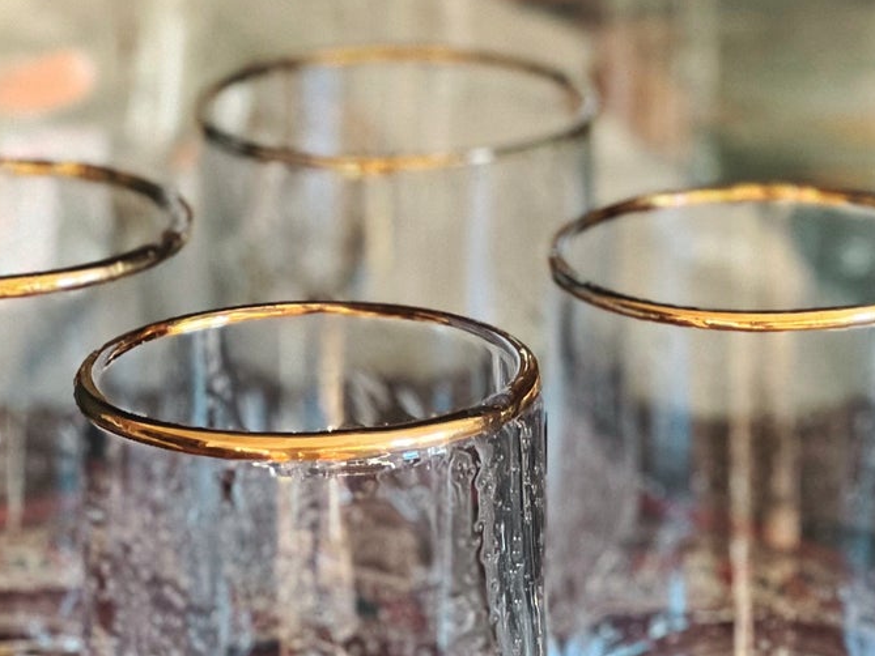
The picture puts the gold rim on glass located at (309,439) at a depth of 27.8 inches.
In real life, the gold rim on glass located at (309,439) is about 2.8 inches long.
